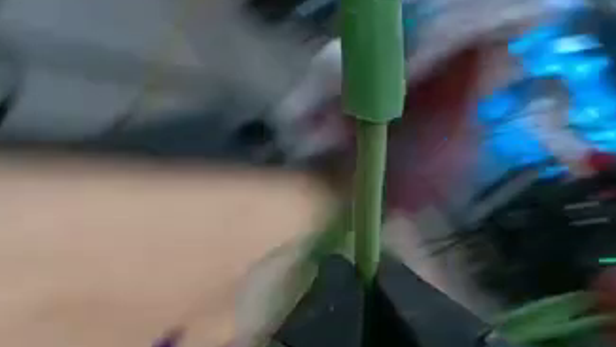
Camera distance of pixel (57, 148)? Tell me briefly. Looks like 19.3 inches.
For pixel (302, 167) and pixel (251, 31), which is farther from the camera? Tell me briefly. Pixel (251, 31), by depth.
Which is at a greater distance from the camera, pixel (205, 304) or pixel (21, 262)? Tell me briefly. Farther: pixel (205, 304)
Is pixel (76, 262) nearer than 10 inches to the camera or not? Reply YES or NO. NO.
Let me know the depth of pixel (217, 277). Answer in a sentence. It's roughly 20.9 inches from the lens.
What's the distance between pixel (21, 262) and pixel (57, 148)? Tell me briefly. About 4.8 inches apart.
